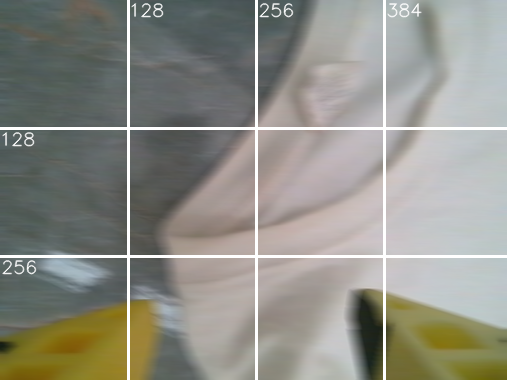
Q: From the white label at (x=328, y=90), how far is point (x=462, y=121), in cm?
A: 8.6 centimeters
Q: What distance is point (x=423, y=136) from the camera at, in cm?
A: 17.2 centimeters
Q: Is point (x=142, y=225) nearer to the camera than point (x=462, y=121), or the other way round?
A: point (x=142, y=225)
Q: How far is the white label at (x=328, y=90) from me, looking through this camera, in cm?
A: 15.4 centimeters
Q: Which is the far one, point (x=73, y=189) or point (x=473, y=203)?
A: point (x=473, y=203)
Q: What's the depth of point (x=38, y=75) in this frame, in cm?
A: 12.7 centimeters
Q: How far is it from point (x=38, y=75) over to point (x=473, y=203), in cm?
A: 23.7 centimeters
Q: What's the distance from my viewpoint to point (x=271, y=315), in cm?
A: 16.6 centimeters
